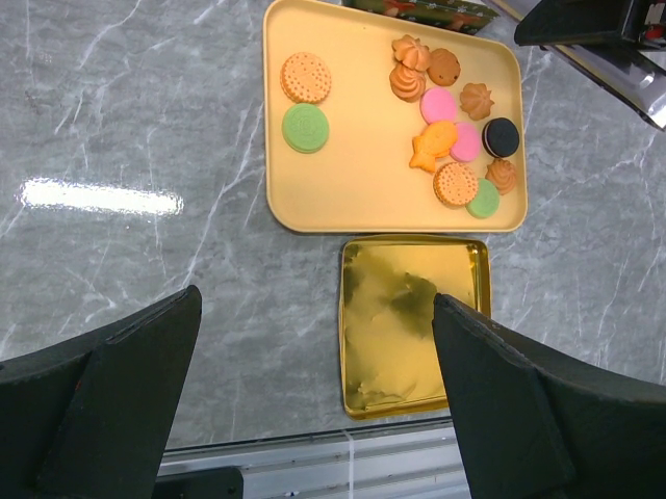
Name the horizontal side of the gripper, as seen in the picture, where the orange cookie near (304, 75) is.
left
In image coordinates, must the green disc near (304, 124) move up or down to reach the yellow tray near (393, 274)?
down
Relative to the green disc, is the gripper positioned on the left or the right in this image?
right
